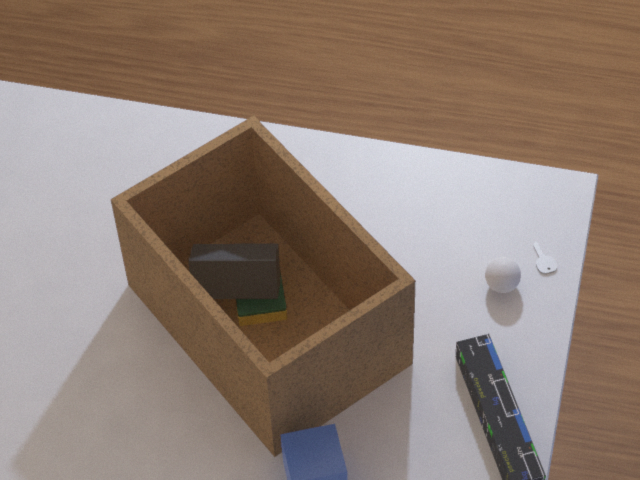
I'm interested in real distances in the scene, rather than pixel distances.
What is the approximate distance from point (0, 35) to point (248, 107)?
0.503 meters

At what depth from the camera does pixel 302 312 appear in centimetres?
200.4

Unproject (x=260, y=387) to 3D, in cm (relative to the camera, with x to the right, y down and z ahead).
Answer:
(-6.3, 15.7, 179.4)

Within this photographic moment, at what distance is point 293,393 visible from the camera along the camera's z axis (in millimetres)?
1818

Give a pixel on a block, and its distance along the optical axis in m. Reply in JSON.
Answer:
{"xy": [237, 270], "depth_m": 1.949}

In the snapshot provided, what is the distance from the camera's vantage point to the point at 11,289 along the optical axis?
6.690ft

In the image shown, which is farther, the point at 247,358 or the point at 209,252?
the point at 209,252

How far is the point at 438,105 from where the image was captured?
118.25 inches

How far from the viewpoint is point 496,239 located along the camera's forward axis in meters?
2.064

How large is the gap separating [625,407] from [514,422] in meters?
0.800

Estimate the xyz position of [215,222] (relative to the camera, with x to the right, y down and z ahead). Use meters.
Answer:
(-0.127, -0.021, 2.044)

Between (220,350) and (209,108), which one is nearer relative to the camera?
(220,350)

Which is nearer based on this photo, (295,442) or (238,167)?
(295,442)

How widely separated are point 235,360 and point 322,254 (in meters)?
0.220

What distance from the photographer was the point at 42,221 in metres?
2.099

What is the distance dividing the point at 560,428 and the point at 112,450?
0.931 meters

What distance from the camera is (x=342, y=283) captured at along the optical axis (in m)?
1.977

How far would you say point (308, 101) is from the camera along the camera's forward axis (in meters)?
3.018
